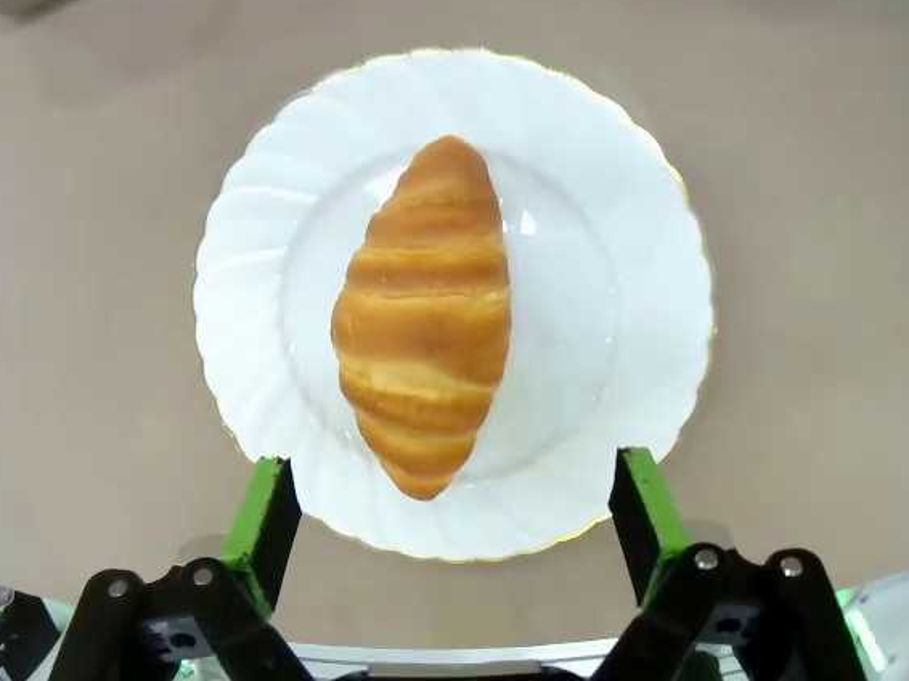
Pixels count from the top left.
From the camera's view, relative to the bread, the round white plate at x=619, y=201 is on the right.
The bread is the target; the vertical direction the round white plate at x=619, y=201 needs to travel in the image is down.
